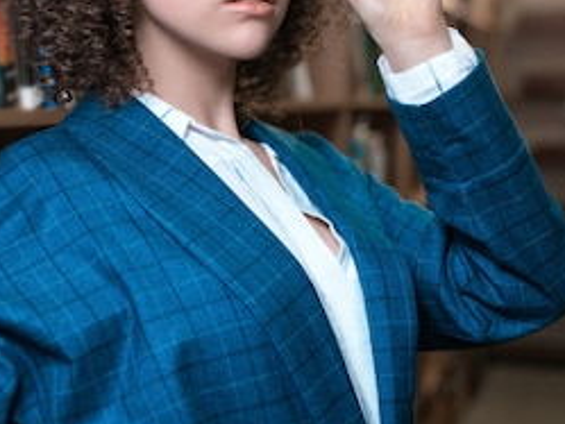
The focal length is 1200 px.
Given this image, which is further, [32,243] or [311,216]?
[311,216]

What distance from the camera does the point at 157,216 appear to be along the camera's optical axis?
95 cm

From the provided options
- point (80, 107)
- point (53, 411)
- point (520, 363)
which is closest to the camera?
point (53, 411)

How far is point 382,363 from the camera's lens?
1028 mm

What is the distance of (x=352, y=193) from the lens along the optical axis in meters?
1.20

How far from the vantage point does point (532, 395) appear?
538 centimetres

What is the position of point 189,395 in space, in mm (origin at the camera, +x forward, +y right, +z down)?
(906, -70, 138)

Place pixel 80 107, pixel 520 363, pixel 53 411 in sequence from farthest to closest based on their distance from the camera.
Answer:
pixel 520 363 > pixel 80 107 > pixel 53 411

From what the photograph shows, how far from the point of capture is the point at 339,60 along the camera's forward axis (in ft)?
8.14

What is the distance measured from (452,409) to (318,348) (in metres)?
3.61

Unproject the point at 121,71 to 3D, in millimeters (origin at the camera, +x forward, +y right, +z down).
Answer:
(1058, -143, -125)

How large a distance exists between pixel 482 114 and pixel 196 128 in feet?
0.82

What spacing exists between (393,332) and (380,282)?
4cm

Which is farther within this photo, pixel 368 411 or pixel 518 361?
pixel 518 361

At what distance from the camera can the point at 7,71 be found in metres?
1.22

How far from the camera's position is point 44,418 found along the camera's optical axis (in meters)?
0.90

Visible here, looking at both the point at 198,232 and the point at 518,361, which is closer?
the point at 198,232

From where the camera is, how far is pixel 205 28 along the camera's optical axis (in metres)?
1.00

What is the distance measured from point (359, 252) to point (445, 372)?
318cm

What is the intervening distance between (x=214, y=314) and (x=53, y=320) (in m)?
0.12

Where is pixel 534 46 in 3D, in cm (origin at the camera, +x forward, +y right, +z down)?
(638, 132, -87)

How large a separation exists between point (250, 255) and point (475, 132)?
25 centimetres

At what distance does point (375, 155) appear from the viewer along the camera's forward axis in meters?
2.90
